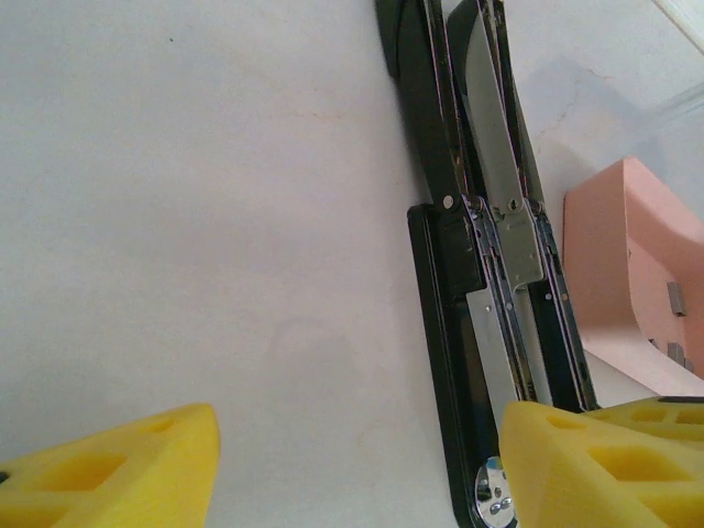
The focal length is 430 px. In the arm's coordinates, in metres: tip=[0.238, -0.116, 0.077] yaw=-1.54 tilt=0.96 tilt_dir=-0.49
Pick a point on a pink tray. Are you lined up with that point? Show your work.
Pink tray: at (616, 242)
Where the gripper would land if lowered vertically: (247, 423)
Offset right in the image ≈ 0.198 m
Offset up in the image ≈ 0.094 m
Image right, in the arm's axes = (cos(yaw), sin(yaw)) = (cos(-1.54), sin(-1.54)) = (0.031, -1.000)
Image up, in the arm's axes = (-sin(yaw), cos(yaw)) = (1.000, 0.031)
Move = offset right * image right + offset up * image up = 0.198 * (0.031, -1.000) + 0.094 * (1.000, 0.031) = (0.100, -0.195) m
New position = tip + move = (0.238, -0.116) + (0.100, -0.195) = (0.338, -0.311) m
Length of the move = sqrt(0.100^2 + (-0.195)^2) = 0.219 m
Lined up (within 0.02 m)? 0.219 >= 0.02, so no
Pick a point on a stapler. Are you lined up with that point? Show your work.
Stapler: at (484, 275)
Where the gripper would land if lowered vertically: (247, 423)
Offset right in the image ≈ 0.089 m
Offset up in the image ≈ 0.058 m
Image right, in the arm's axes = (cos(yaw), sin(yaw)) = (cos(-1.54), sin(-1.54)) = (0.031, -1.000)
Image up, in the arm's axes = (-sin(yaw), cos(yaw)) = (1.000, 0.031)
Move = offset right * image right + offset up * image up = 0.089 * (0.031, -1.000) + 0.058 * (1.000, 0.031) = (0.061, -0.087) m
New position = tip + move = (0.238, -0.116) + (0.061, -0.087) = (0.299, -0.203) m
Length of the move = sqrt(0.061^2 + (-0.087)^2) = 0.106 m
Lined up (within 0.02 m)? 0.106 >= 0.02, so no
